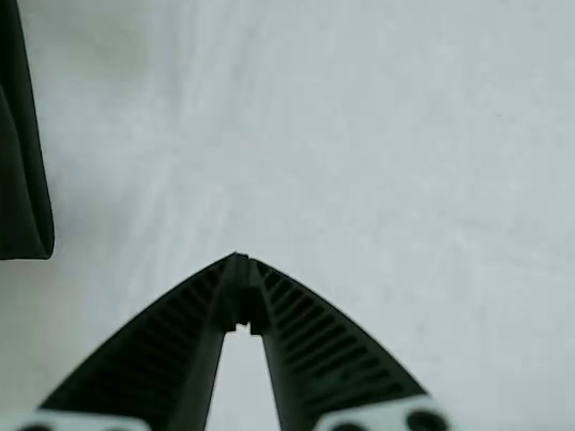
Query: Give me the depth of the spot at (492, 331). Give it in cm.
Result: 21.2
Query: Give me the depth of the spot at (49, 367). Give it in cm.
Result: 21.3
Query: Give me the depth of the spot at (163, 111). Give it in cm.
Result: 16.2
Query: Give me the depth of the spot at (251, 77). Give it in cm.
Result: 15.8
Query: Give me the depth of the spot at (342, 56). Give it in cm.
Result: 15.6
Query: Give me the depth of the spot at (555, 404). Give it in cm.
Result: 23.5
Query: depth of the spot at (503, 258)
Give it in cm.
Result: 19.5
